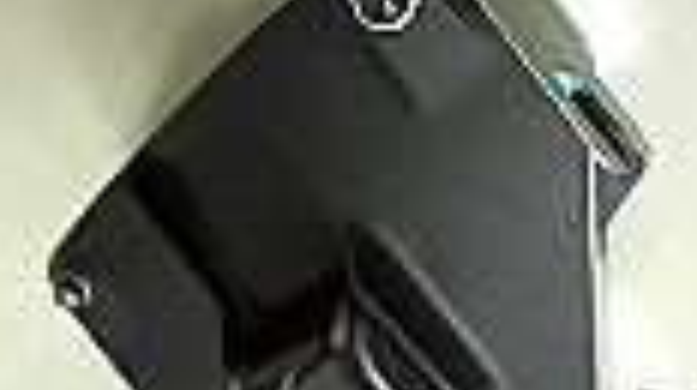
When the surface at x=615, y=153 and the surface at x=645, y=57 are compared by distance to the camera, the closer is the surface at x=615, y=153.
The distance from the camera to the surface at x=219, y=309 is 619 millimetres.
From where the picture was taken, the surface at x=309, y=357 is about 502 millimetres away.
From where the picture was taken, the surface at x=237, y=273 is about 634 millimetres away.
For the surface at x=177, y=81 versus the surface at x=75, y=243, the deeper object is the surface at x=177, y=81.
